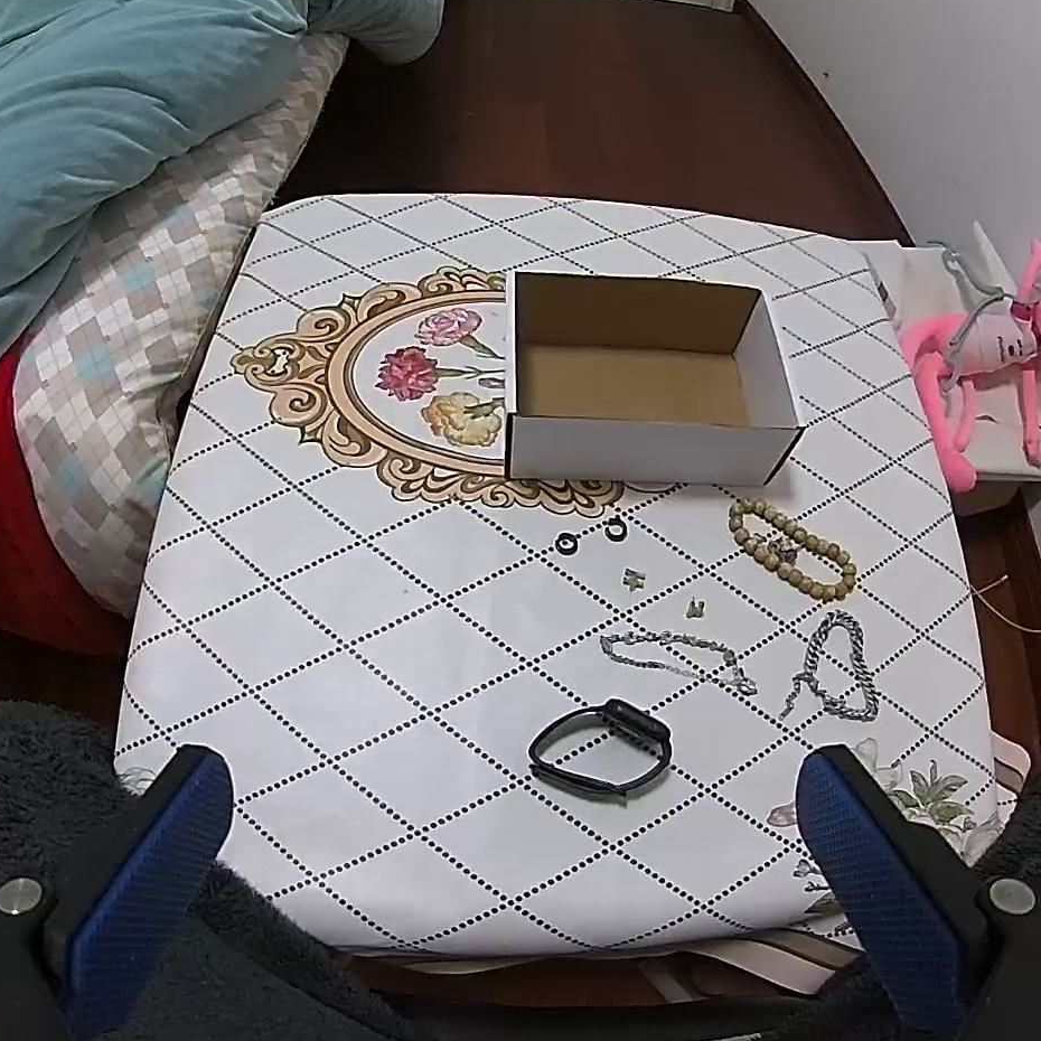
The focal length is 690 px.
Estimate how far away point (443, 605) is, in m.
0.400
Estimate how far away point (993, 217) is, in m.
0.842
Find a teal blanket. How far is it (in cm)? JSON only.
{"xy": [127, 68], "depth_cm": 40.6}
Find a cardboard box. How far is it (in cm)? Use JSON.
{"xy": [649, 382], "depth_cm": 47.1}
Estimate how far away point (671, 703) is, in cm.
38.1
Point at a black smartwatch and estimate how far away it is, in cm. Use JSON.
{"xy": [625, 720], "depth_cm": 36.7}
